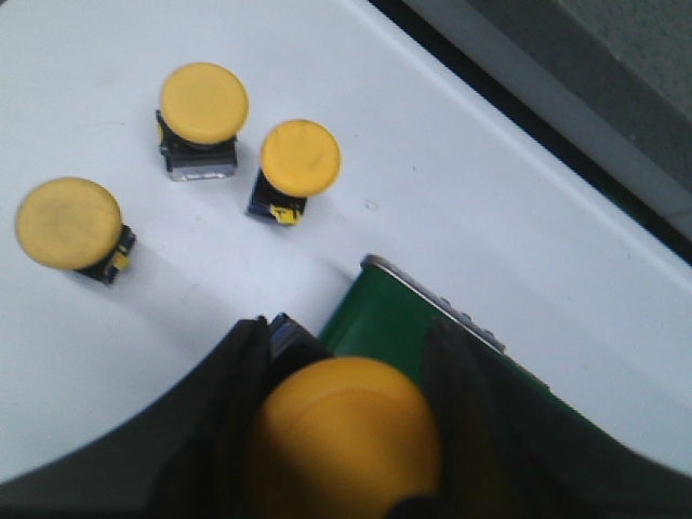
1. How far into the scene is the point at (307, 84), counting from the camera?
33.6 centimeters
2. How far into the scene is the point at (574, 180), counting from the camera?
38.2 centimeters
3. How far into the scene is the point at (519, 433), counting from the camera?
7.6 centimeters
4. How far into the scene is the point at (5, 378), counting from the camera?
25.7 centimeters
